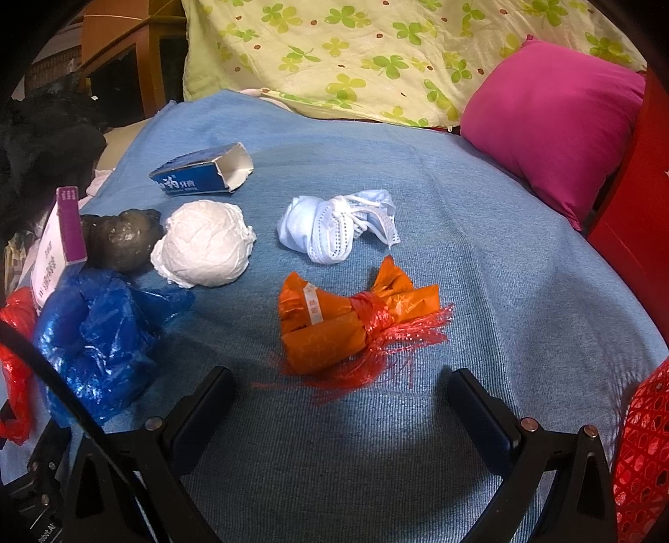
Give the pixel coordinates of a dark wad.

(121,238)

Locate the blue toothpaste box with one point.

(201,171)

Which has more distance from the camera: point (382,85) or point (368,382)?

point (382,85)

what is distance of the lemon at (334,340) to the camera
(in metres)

Not in frame

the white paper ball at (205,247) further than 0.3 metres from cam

No

